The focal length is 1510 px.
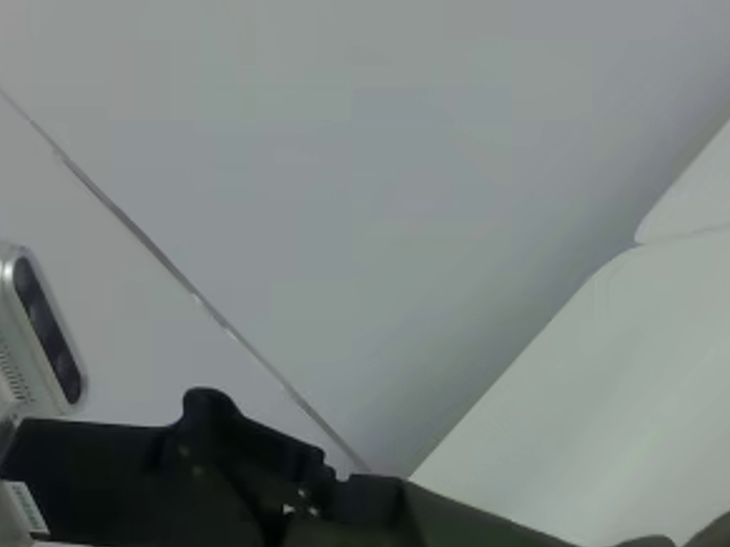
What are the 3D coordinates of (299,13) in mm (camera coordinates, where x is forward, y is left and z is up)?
(959, 41, 163)

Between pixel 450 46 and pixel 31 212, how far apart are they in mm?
286

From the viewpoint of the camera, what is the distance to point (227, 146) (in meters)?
0.950

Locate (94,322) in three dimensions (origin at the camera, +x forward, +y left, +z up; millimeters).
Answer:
(929, 166, -30)

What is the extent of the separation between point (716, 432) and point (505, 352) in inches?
14.06

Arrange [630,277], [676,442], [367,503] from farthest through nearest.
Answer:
1. [630,277]
2. [676,442]
3. [367,503]

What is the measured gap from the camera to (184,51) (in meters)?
0.941

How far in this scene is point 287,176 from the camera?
3.150 feet

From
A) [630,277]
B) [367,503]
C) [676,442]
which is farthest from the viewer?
[630,277]

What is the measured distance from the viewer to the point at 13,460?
0.591 metres

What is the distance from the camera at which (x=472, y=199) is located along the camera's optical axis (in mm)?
991

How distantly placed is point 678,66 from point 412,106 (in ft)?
0.615

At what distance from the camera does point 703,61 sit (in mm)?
1030

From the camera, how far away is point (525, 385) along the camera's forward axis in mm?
888

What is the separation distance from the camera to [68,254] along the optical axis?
36.39 inches

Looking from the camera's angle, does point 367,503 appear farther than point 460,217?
No

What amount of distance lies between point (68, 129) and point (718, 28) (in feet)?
1.436

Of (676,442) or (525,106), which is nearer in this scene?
(676,442)

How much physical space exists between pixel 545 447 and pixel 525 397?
8.9 cm

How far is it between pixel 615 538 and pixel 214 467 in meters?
0.185

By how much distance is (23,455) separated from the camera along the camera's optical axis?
1.937ft

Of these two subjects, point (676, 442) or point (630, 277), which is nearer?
point (676, 442)

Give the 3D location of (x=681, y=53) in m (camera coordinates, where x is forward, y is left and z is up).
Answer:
(1.026, -0.211, 0.147)
